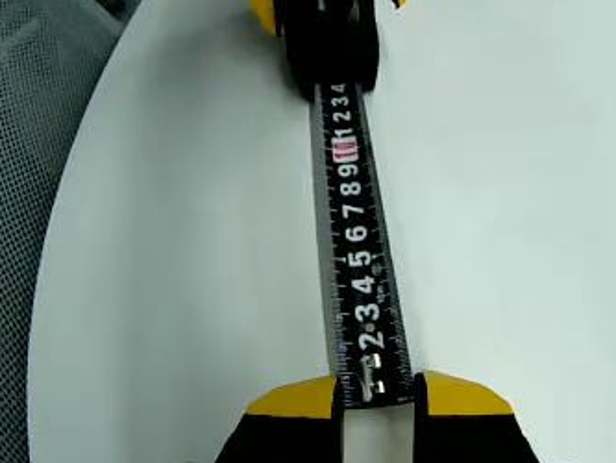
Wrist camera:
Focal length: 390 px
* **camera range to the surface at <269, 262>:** 15.5 cm.
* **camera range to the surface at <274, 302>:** 14.8 cm.
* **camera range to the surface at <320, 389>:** 9.6 cm.
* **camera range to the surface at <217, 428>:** 13.2 cm.
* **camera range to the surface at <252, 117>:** 19.0 cm.
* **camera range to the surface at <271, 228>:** 16.1 cm.
